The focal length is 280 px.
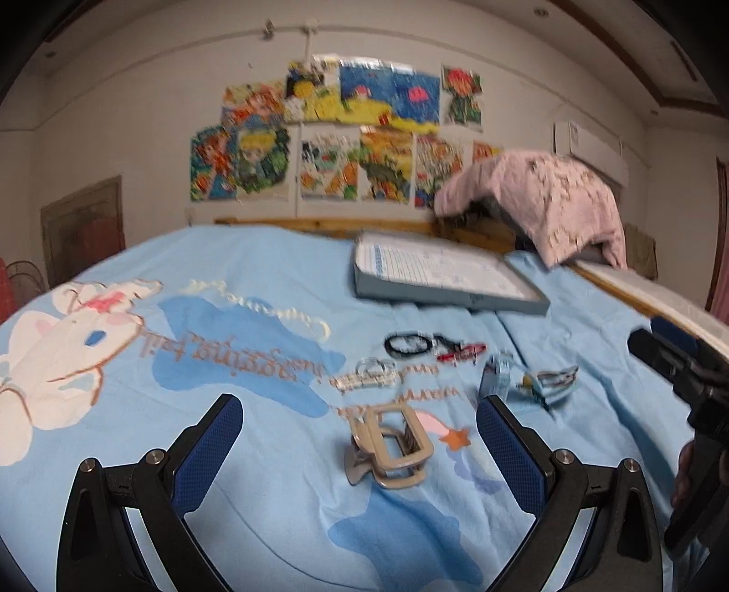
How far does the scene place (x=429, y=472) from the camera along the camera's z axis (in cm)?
16.3

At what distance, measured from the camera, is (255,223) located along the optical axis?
1.194m

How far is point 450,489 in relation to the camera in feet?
0.490

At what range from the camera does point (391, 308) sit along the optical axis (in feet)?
1.358

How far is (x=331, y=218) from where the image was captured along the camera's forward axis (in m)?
1.260

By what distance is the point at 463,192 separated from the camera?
3.219ft

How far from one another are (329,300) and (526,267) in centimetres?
51.1

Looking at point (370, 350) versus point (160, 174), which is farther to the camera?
point (160, 174)

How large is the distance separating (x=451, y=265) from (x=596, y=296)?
0.335m

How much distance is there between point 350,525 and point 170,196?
1515 millimetres

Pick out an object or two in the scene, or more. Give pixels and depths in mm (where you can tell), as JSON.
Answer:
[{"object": "clear barrette", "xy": [364, 378]}, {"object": "blue smartwatch", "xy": [499, 378], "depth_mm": 213}, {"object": "black hair tie", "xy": [405, 344]}, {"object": "grey tray", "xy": [364, 287], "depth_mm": 404}]

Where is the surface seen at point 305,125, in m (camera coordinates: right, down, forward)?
(-0.250, -0.879, 1.052)

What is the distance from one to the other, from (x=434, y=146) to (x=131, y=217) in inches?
64.06

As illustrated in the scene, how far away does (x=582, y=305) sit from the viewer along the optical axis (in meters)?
0.408

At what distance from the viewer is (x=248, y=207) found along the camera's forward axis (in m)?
1.175

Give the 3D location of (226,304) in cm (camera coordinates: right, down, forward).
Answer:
(-15.2, -1.5, 29.3)

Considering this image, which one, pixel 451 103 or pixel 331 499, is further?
pixel 451 103

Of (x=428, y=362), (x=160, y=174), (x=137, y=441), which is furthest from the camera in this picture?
(x=160, y=174)
